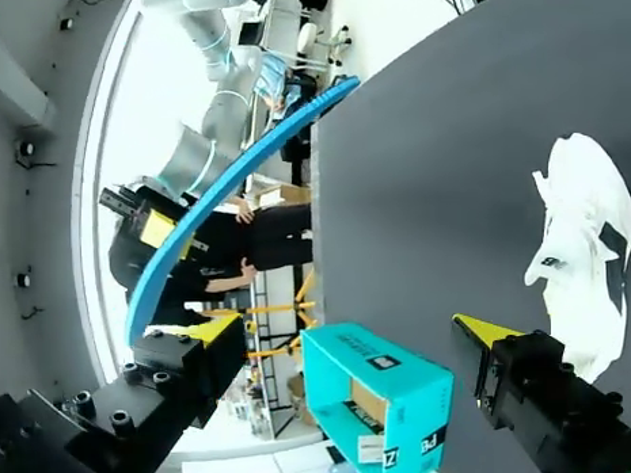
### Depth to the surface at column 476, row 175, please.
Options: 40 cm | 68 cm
40 cm

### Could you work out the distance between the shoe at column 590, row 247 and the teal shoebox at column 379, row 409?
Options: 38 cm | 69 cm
69 cm

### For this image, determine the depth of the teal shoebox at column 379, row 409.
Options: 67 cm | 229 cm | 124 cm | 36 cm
67 cm

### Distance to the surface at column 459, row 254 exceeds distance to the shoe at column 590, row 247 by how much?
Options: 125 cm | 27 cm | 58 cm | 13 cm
27 cm

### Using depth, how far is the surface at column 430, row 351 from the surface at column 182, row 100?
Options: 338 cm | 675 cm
338 cm

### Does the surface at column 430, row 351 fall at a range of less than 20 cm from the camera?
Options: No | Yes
No

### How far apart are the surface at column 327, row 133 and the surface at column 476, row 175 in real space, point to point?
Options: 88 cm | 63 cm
63 cm

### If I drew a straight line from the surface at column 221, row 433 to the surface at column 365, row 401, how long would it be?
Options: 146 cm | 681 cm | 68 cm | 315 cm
315 cm

